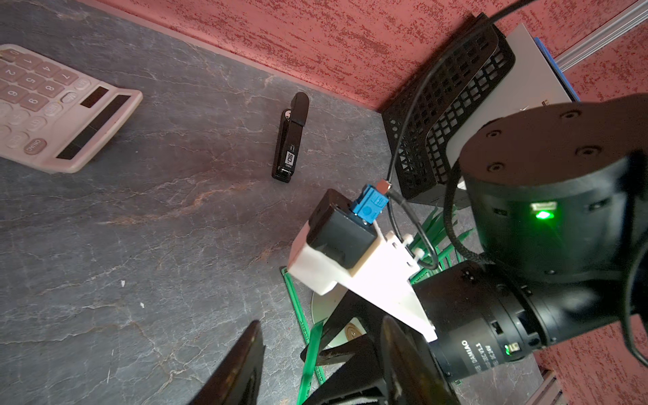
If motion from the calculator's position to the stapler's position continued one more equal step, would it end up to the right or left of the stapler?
right
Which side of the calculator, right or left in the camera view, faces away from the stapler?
left
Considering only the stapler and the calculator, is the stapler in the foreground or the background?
the background
